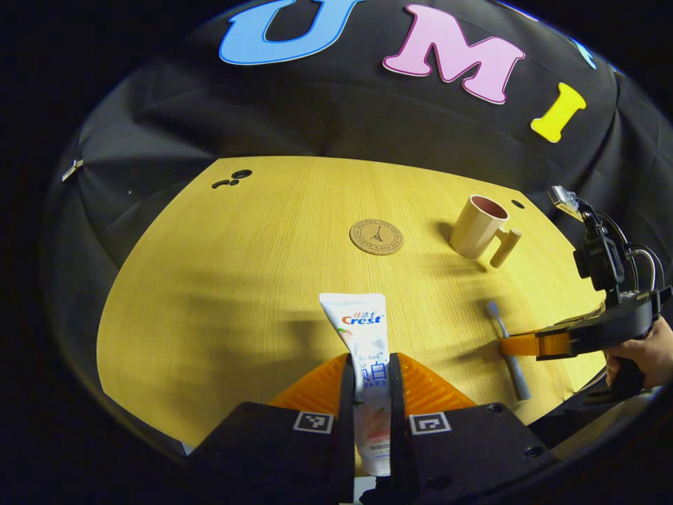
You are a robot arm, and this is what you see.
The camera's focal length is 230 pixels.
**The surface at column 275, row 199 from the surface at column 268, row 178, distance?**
4.3 inches

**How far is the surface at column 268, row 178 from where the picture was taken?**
19.8 inches

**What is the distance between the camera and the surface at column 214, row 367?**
7.8 inches

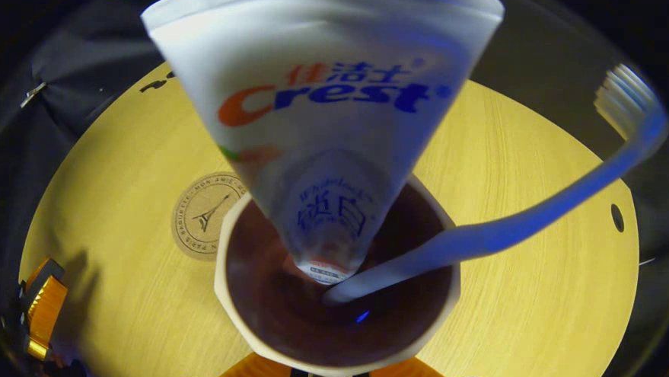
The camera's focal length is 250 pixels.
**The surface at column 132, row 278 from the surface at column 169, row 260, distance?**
2.3 inches

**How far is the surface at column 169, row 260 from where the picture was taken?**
7.1 inches

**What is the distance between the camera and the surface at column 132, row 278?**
6.6 inches

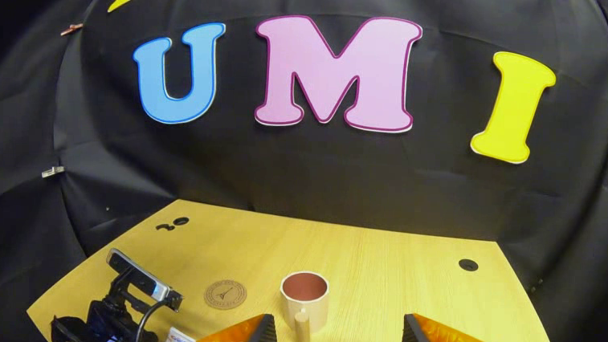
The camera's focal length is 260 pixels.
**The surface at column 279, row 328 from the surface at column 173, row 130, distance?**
26.5 inches

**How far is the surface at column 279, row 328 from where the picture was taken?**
14.4 inches

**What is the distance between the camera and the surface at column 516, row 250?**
21.3 inches

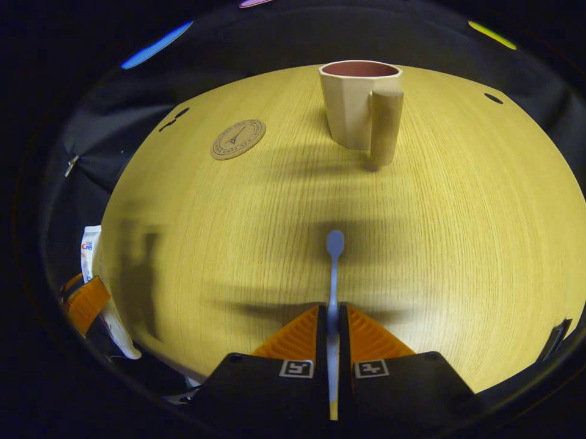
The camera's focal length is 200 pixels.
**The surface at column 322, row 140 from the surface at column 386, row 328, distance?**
9.1 inches

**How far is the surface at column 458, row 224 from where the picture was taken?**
5.1 inches

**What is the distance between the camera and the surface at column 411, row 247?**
5.5 inches

